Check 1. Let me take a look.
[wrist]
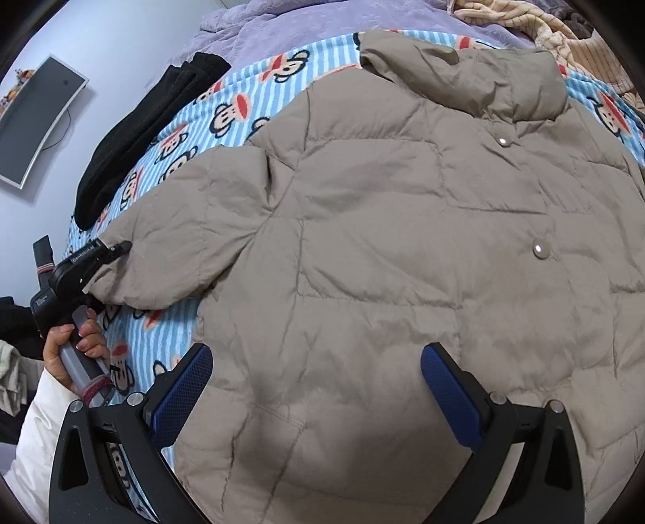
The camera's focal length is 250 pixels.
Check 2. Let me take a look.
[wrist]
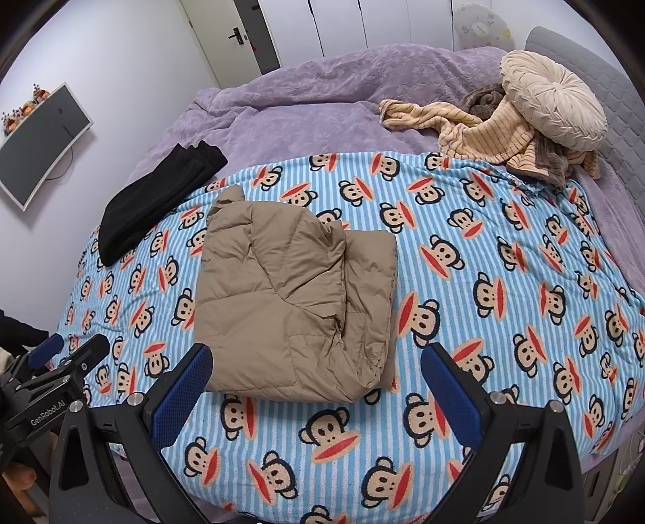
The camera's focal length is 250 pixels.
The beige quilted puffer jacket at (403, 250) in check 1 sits 14.7 cm from the camera.
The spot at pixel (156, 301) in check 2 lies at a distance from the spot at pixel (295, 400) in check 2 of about 41.6 cm.
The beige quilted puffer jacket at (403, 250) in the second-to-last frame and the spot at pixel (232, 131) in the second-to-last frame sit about 26.5 cm from each other.
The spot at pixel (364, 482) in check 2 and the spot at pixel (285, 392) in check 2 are 18.2 cm apart.
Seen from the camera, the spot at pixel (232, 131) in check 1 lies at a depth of 26.9 cm.
